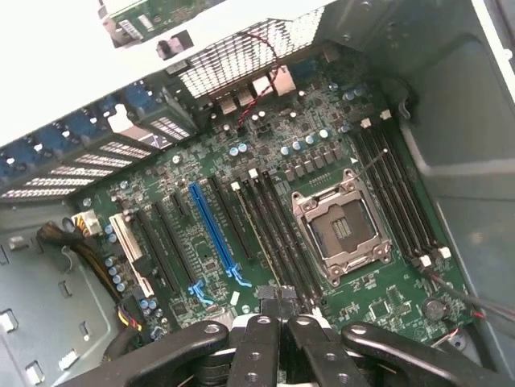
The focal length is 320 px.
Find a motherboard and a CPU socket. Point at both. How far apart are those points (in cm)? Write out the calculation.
Motherboard: pixel (302, 197), depth ≈ 31.4 cm
CPU socket: pixel (339, 221), depth ≈ 31.4 cm
Gap in the image plane ≈ 4.3 cm
Depth gap = 31.4 - 31.4 = 0.0 cm
Distance = √(gap in the image plane² + depth gap²) = √(4.3² + 0.0²) = 4.3 cm
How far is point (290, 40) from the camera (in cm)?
24.7
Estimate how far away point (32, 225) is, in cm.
25.8
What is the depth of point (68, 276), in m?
0.273
